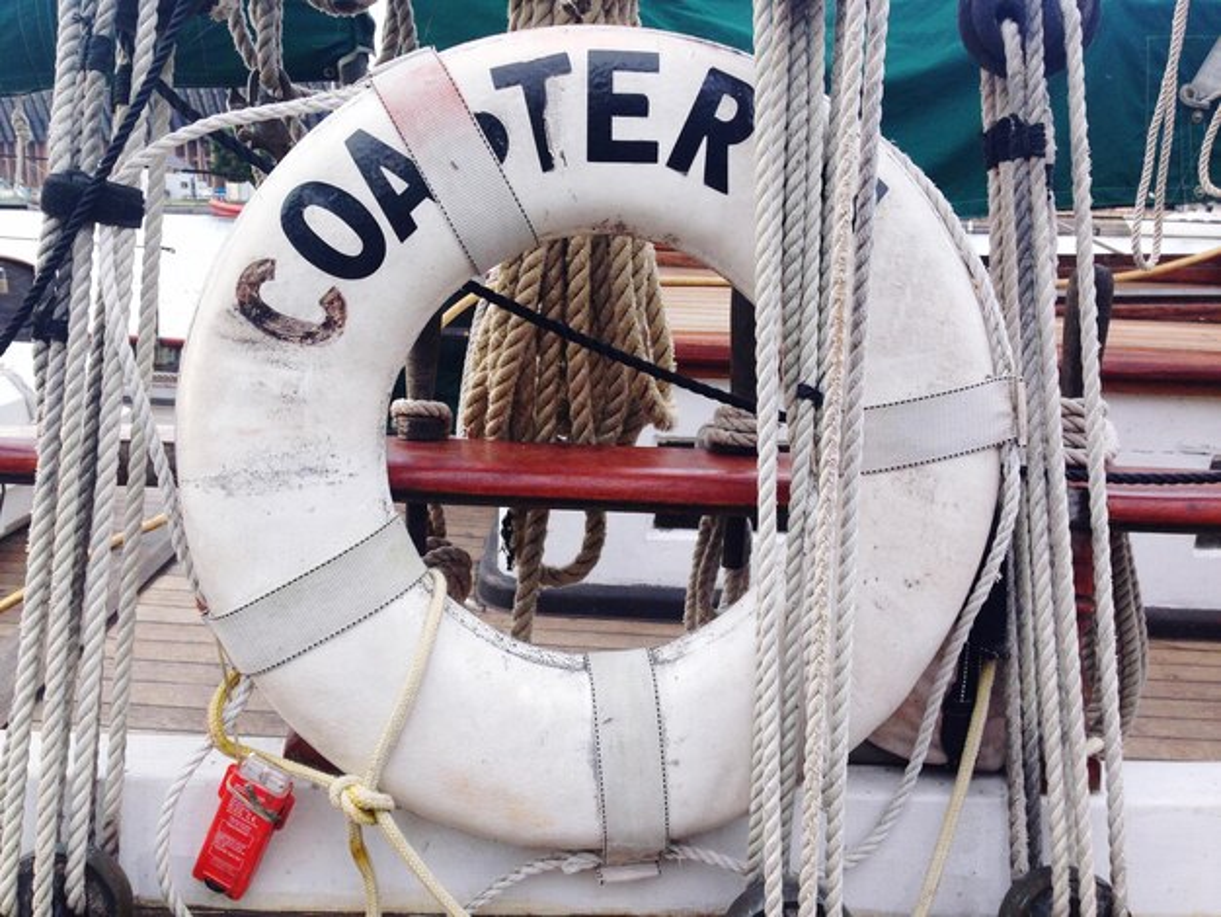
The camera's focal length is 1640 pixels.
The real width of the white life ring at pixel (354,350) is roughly 0.74 meters.
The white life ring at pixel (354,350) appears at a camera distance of 1.49 meters.
